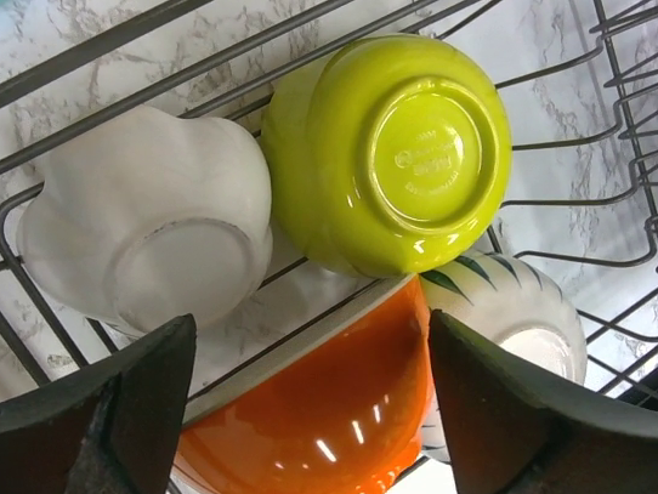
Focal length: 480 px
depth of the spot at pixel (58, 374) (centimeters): 22
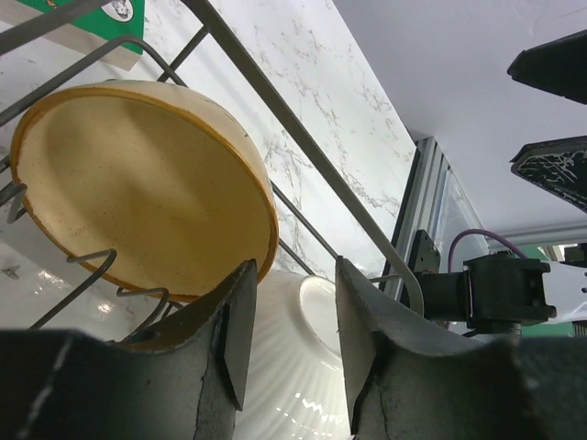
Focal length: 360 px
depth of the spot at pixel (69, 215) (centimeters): 17
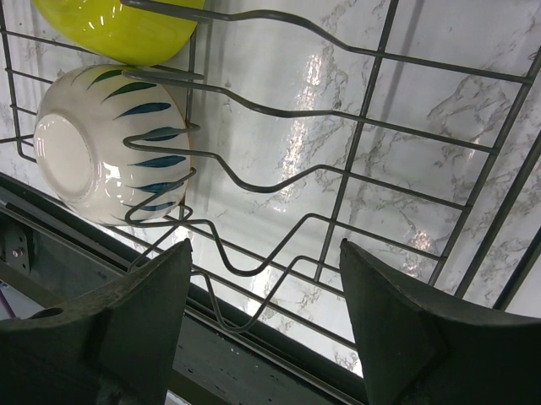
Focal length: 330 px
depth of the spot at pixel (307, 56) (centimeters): 19
